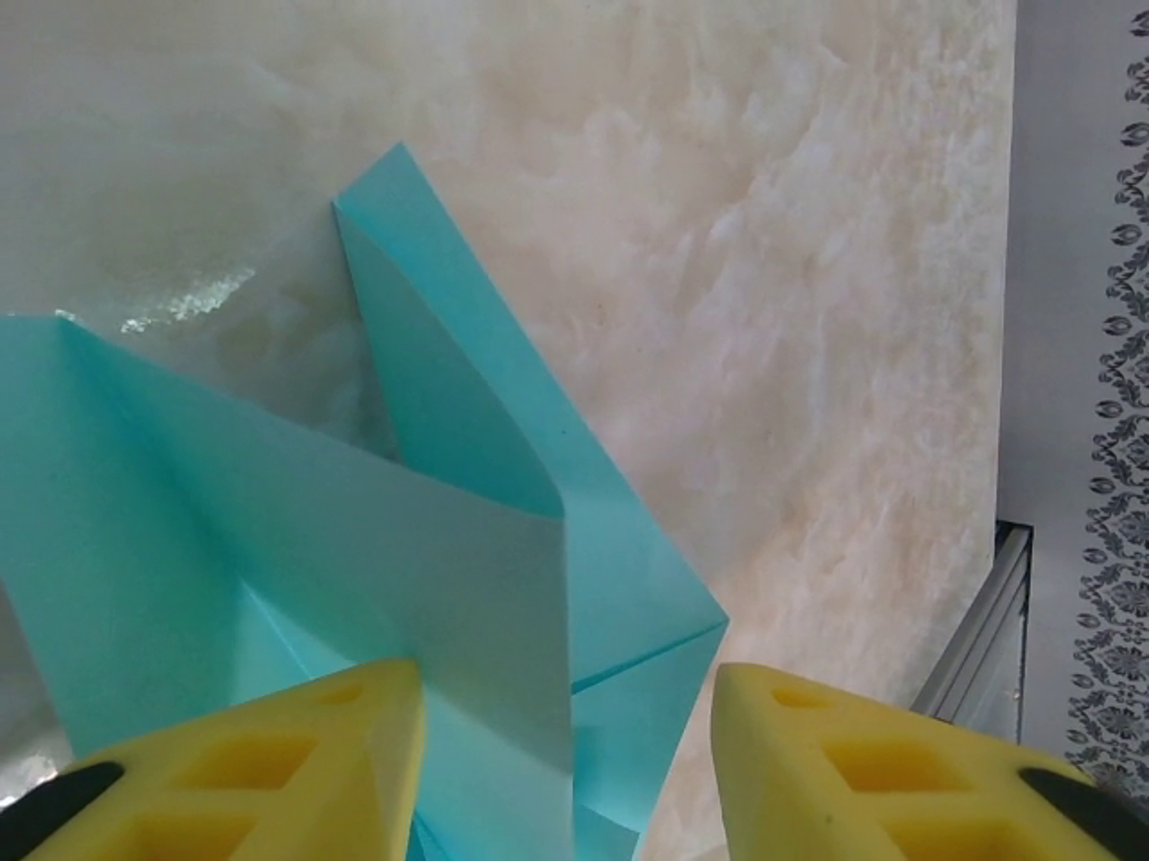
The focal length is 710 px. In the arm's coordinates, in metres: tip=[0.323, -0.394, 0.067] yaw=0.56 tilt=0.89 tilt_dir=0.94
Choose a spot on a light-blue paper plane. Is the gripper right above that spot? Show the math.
Light-blue paper plane: at (205, 555)
Where the gripper would land: (364, 599)
Error right in the picture: about -0.026 m
Error up in the picture: about 0.014 m
Picture right, in the arm's axes = (cos(yaw), sin(yaw)) = (cos(0.56), sin(0.56)) = (0.847, 0.531)
Picture up, in the arm's axes = (-sin(yaw), cos(yaw)) = (-0.531, 0.847)
Move = error right * picture right + error up * picture up = -0.026 * (0.847, 0.531) + 0.014 * (-0.531, 0.847) = (-0.029, -0.002) m
Target = tip + move = (0.323, -0.394) + (-0.029, -0.002) = (0.294, -0.396) m
Distance to move = sqrt((-0.029)^2 + (-0.002)^2) = 0.029 m
Lined up (within 0.02 m)? 0.029 >= 0.02, so no
